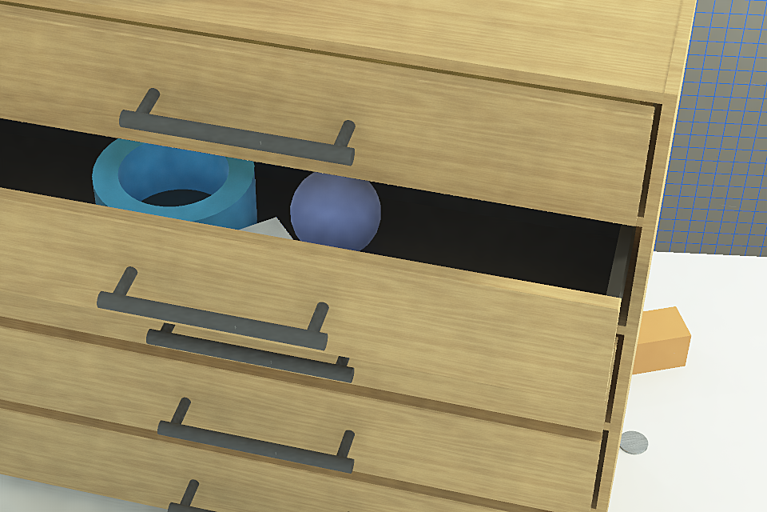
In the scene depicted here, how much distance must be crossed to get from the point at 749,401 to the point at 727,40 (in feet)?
1.503

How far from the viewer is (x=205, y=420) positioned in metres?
1.209

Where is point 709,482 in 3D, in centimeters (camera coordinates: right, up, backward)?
(27.5, -19.1, -133.9)

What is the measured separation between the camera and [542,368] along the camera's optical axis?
0.990 metres

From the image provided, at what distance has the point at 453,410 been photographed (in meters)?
1.140

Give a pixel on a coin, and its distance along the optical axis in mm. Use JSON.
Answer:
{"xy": [633, 442], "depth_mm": 1367}

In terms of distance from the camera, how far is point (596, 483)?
120.2cm

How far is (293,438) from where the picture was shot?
1198 mm

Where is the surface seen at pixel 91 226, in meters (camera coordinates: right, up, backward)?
(-0.185, 0.019, -1.006)

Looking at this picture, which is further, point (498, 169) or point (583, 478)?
point (583, 478)

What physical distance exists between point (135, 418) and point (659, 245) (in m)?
0.853

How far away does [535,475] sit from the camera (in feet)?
3.797

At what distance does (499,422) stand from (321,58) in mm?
316

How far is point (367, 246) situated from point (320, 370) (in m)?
0.093

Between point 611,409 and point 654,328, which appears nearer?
point 611,409

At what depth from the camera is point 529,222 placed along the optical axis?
1.126 meters

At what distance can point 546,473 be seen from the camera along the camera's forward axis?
1153 mm

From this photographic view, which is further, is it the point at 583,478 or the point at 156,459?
the point at 156,459
